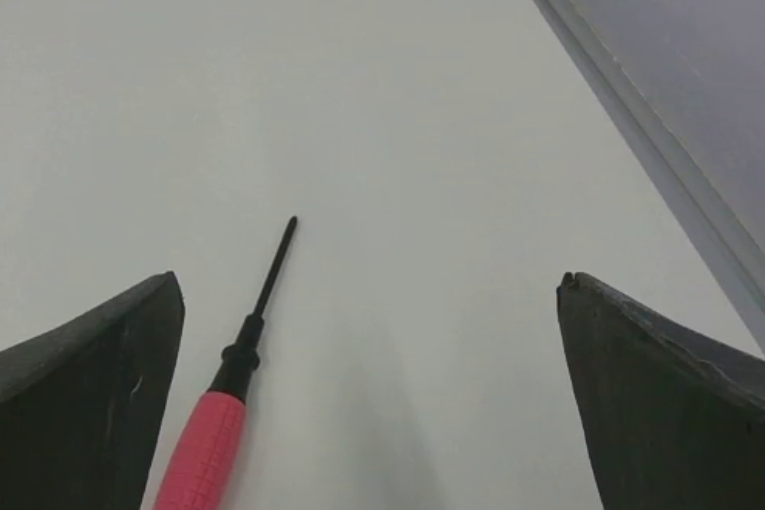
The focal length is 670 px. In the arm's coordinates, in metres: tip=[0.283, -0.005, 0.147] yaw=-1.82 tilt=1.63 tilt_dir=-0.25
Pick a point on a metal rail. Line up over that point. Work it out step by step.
Metal rail: at (651, 133)
Spot straight below the gripper: (340, 507)
Gap right in the picture: about 0.200 m
Gap up in the picture: about 0.250 m
Picture right, in the arm's axes = (cos(yaw), sin(yaw)) = (cos(-1.82), sin(-1.82)) = (-0.247, -0.969)
Picture up, in the arm's axes = (-sin(yaw), cos(yaw)) = (0.969, -0.247)
Move = gap right * picture right + gap up * picture up = 0.200 * (-0.247, -0.969) + 0.250 * (0.969, -0.247) = (0.193, -0.256) m
Target = tip + move = (0.283, -0.005) + (0.193, -0.256) = (0.476, -0.261) m
Distance to move = sqrt(0.193^2 + (-0.256)^2) = 0.321 m
Lined up before the move (within 0.02 m)? 0.321 >= 0.02, so no
